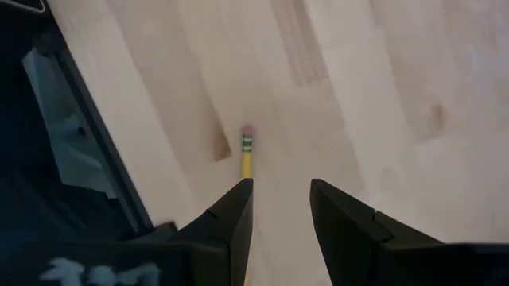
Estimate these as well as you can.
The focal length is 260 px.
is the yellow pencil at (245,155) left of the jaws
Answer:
yes
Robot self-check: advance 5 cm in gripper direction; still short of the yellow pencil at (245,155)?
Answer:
yes
